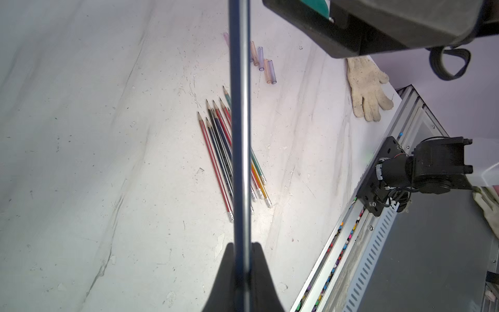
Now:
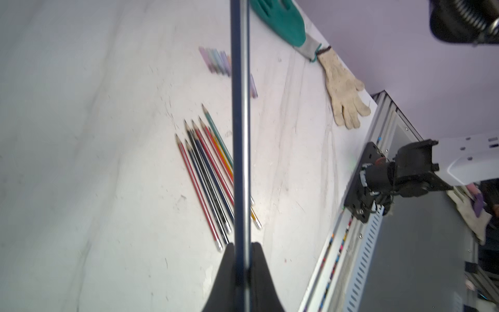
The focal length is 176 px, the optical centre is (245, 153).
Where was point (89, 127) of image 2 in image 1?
[124, 100]
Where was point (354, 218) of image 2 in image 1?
[366, 211]
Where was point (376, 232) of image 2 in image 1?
[388, 227]
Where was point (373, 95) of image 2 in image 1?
[399, 89]
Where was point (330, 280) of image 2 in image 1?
[336, 265]
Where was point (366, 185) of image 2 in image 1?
[381, 178]
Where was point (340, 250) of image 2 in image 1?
[348, 239]
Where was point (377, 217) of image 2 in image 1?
[390, 212]
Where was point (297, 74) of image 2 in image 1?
[317, 63]
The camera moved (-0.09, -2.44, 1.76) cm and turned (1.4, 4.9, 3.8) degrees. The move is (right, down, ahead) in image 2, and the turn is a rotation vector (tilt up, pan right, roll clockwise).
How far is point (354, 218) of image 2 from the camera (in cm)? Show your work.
Same point in image 1: (366, 211)
Lens distortion: small
Without the rotation = (366, 211) rotated by (-1.4, -4.9, -3.8) degrees = (349, 205)
Shift in y = 205 - 218 = -13 px
Pixels from centre = 205 - 153 = 52 px
Depth = (focal length × move down - pixels from centre × move ahead) / shift = (176 × (-2.44) - 52 × 1.76) / (-13) = (-429.44 - 91.52) / (-13) = -520.96 / (-13) = 40.1 cm
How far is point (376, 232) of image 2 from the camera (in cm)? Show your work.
Same point in image 1: (388, 227)
Lens distortion: small
Without the rotation = (388, 227) rotated by (-1.4, -4.9, -3.8) degrees = (370, 219)
Shift in y = 219 - 232 = -13 px
Pixels from centre = 219 - 153 = 66 px
Depth = (focal length × move down - pixels from centre × move ahead) / shift = (176 × (-2.44) - 66 × 1.76) / (-13) = (-429.44 - 116.16) / (-13) = -545.6 / (-13) = 42.0 cm
